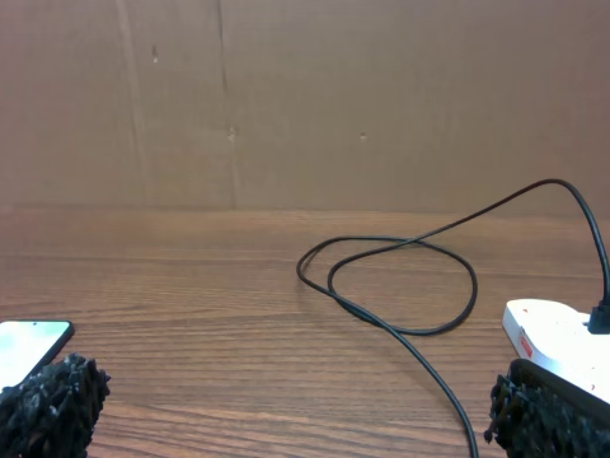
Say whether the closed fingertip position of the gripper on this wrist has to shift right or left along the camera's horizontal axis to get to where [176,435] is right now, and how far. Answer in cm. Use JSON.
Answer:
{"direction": "left", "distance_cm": 9.0}

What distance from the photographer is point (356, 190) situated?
2.023 feet

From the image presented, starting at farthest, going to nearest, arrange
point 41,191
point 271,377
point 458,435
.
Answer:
point 41,191
point 271,377
point 458,435

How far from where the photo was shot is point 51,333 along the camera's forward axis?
37.5 centimetres

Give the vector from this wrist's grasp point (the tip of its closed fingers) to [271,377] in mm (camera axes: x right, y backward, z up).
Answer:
(-27, -239, -85)

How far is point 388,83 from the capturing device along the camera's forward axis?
0.548 meters

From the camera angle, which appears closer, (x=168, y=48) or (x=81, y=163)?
(x=168, y=48)

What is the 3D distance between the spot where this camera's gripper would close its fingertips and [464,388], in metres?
0.270

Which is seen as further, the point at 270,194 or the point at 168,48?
the point at 270,194

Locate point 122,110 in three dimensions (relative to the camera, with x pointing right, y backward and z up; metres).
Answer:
(-0.268, -0.602, 0.175)

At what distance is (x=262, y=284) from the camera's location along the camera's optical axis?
45.5 centimetres

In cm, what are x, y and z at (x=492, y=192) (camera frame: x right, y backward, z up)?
(27.2, -59.6, 5.3)

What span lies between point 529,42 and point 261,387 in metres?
0.509

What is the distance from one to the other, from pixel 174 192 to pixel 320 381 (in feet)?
1.400

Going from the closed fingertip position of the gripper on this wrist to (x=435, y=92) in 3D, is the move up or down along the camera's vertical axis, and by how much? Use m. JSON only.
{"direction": "up", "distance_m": 0.216}

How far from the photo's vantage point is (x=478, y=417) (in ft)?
0.964

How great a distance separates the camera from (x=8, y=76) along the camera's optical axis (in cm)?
59.9

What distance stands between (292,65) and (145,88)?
215 mm

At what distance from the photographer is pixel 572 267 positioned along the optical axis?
471 mm

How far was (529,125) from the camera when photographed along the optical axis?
1.804ft

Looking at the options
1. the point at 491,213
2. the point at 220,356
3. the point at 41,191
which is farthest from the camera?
the point at 41,191

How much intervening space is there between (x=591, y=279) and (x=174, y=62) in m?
0.582

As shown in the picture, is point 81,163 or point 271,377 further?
point 81,163

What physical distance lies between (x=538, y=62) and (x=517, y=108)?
2.30 inches

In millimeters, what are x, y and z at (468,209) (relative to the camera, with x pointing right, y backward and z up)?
(242, -611, 29)

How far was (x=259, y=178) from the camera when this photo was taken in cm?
62.6

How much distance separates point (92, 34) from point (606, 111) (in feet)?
2.282
